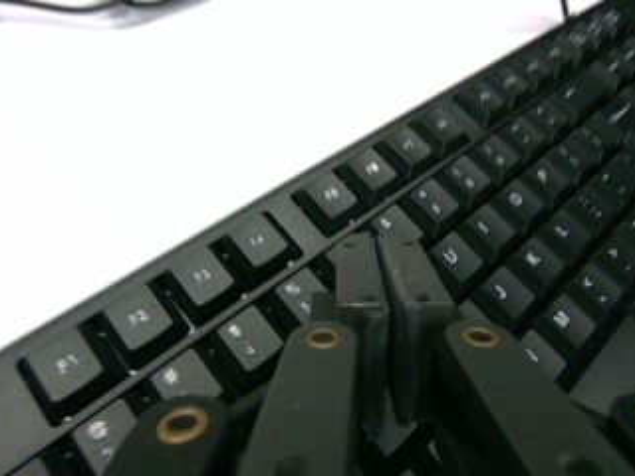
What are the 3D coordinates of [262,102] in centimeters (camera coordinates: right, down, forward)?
(-2.3, -5.9, 18.7)

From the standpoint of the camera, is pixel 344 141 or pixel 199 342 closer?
pixel 199 342

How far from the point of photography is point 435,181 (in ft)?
0.49

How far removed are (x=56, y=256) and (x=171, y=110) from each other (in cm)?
7.3

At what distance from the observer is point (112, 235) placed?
14.8 centimetres

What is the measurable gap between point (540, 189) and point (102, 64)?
0.606 ft

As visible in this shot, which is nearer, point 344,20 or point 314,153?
point 314,153

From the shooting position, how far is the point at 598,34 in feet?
0.69

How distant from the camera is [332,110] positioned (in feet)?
0.62

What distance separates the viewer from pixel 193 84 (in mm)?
187

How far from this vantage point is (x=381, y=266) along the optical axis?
3.70 inches

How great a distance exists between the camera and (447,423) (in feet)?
0.24

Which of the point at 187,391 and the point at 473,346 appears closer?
the point at 473,346

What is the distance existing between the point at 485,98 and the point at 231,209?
0.11 metres

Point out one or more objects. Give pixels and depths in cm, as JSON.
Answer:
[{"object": "number-row keys", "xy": [501, 157], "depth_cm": 15.8}]

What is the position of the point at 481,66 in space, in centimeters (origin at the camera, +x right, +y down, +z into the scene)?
(8.6, -9.0, 22.0)

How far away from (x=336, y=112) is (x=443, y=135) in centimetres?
5.3

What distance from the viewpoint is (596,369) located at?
0.12m
